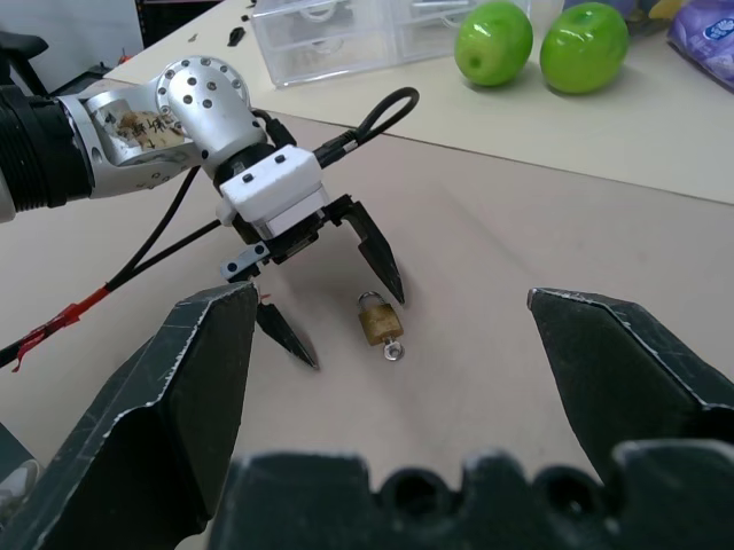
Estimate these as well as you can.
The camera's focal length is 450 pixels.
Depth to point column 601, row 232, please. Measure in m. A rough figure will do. 0.32 metres.
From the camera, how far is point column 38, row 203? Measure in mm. 254 millimetres.
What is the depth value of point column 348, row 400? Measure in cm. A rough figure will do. 27 centimetres.
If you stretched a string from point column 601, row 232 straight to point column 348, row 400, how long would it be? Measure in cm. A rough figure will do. 22 centimetres.
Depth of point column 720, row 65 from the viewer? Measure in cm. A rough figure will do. 40 centimetres.
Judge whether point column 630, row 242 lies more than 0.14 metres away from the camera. Yes.
